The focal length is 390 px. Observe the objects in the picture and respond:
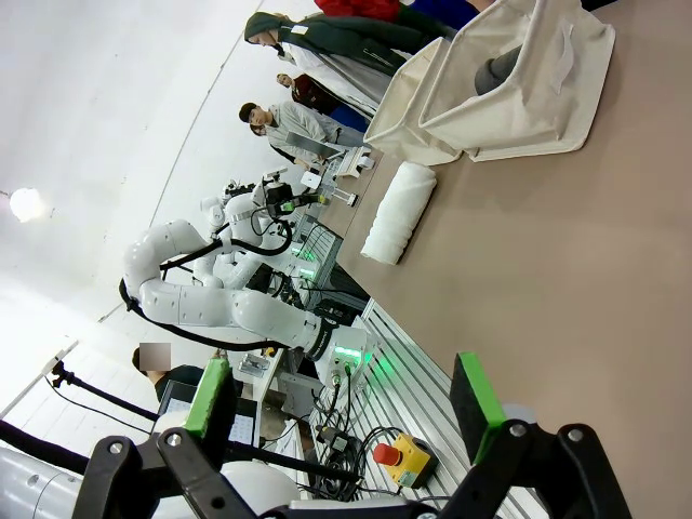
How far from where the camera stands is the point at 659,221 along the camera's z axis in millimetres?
269

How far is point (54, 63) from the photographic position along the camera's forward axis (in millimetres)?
3306

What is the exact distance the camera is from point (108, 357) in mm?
3153

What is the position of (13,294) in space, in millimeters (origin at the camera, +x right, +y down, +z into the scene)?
(-3639, 292, 3158)

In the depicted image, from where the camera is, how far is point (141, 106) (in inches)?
149.64

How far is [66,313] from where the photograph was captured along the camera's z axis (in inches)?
134.46

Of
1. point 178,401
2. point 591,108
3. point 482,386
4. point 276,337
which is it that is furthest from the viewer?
point 178,401

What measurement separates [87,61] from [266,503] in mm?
5096

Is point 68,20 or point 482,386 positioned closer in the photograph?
point 482,386

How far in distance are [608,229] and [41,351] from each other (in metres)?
3.85

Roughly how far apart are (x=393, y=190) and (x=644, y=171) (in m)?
0.50

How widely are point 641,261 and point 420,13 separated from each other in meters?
2.46

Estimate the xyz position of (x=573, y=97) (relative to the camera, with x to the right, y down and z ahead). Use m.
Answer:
(0.274, -0.206, 0.388)

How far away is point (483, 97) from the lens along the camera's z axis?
40.7 cm

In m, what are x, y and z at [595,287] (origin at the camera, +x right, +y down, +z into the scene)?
(0.236, 0.018, 0.321)

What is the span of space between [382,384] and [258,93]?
4206mm

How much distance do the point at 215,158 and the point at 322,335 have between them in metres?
3.76

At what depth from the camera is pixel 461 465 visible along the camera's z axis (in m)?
0.57

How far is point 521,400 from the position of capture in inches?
13.82

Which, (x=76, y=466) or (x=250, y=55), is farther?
(x=250, y=55)

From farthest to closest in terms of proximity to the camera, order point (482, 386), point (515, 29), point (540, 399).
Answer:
1. point (515, 29)
2. point (540, 399)
3. point (482, 386)

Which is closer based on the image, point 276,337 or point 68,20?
point 276,337

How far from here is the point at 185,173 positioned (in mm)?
4156
